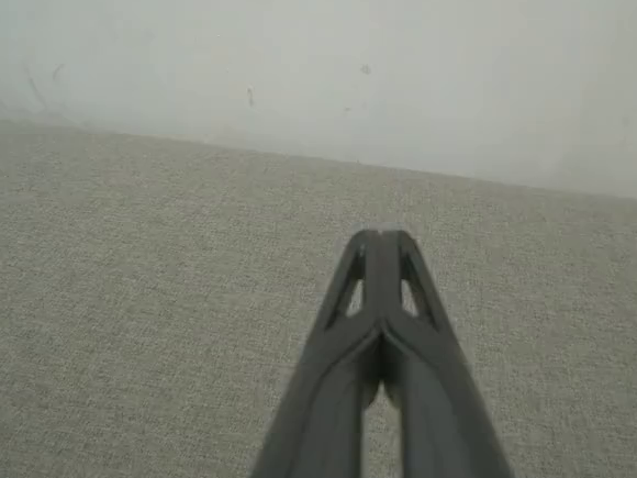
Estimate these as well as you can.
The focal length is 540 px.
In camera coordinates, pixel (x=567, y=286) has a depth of 338 millimetres.
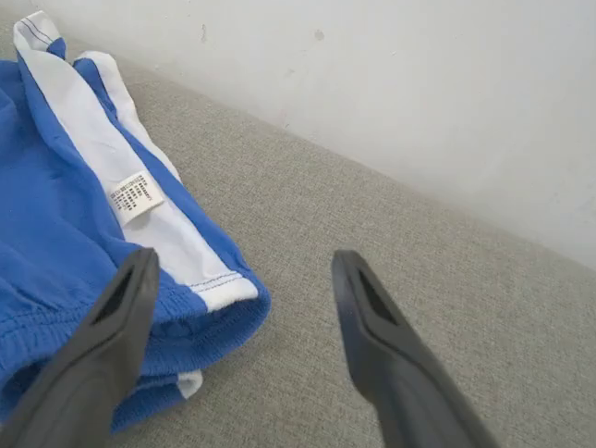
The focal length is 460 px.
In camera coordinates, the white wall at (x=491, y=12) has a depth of 384 millimetres.
